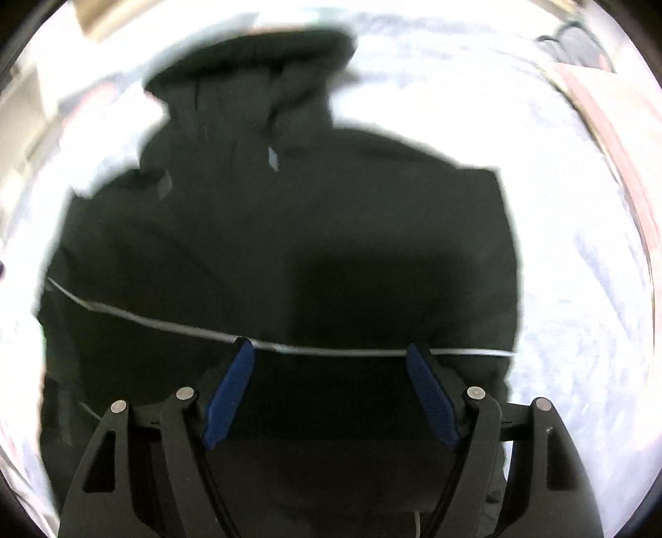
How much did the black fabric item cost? The photo can't tell me what it cost.
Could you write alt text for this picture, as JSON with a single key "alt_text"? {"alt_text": "A two-jawed gripper with blue pads over a black garment-like item with a thin pale line across it, lying on light bedding."}
How far is point [290, 314] from where the picture was taken? No need to be exact. It's roughly 16 centimeters from the lens.
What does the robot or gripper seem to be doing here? It seems to be handling or folding a dark piece of clothing laid on a bed-like surface, though the exact step isn't clear.
Identify the one closer to the camera: the thin shiny silver-grey reflective strip near [343, 352] or point [209, 249]. The thin shiny silver-grey reflective strip near [343, 352] is nearer.
